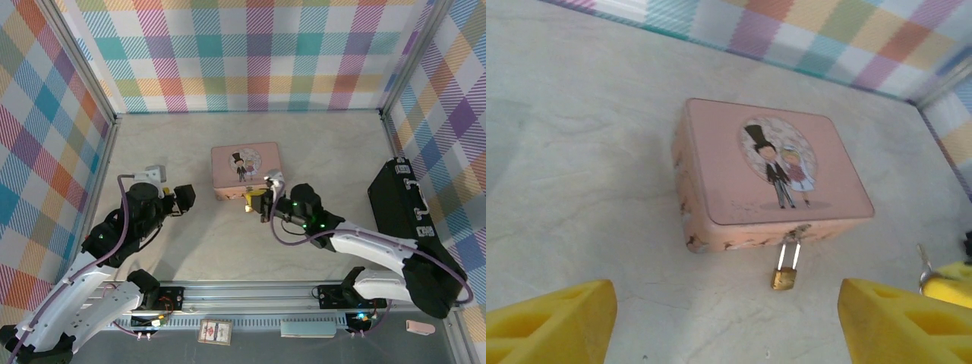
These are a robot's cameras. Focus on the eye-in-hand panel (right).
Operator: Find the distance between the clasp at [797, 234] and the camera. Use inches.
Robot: roughly 14.3in
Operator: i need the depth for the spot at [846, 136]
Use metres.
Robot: roughly 0.618m
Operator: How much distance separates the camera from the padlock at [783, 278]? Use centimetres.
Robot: roughly 37.0cm
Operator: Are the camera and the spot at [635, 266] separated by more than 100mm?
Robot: yes
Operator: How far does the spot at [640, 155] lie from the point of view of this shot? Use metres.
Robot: roughly 0.407m
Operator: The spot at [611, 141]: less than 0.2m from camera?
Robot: no
